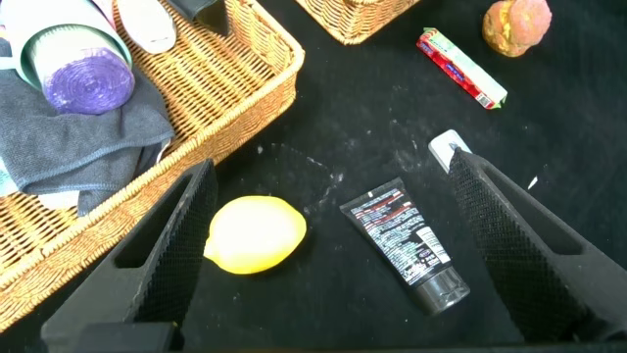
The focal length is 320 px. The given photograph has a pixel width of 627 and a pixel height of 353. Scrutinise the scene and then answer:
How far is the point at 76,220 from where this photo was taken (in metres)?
0.28

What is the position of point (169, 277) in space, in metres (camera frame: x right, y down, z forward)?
(-0.035, 0.026, 0.079)

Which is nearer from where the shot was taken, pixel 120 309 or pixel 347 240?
pixel 120 309

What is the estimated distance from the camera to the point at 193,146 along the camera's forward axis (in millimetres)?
261

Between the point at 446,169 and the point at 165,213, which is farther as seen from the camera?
the point at 446,169

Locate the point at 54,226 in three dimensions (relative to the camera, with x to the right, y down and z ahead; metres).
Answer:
(-0.226, 0.046, 0.280)

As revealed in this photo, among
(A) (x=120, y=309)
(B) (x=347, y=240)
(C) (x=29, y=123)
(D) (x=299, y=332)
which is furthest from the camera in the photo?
(B) (x=347, y=240)

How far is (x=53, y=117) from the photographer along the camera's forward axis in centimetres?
24.3

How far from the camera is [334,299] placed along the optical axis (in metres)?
0.30

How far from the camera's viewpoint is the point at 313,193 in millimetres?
330

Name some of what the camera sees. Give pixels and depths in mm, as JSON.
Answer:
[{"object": "black tube", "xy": [404, 240], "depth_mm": 296}, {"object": "lemon", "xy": [255, 233], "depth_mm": 255}]

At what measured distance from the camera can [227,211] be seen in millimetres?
261

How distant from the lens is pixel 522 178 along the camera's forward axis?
1.224ft

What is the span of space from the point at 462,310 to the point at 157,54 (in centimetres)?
42.1

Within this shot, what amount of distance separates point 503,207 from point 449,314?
0.27 metres

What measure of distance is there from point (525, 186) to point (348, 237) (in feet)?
0.75

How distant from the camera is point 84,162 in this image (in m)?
0.24

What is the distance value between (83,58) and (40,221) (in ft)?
0.50
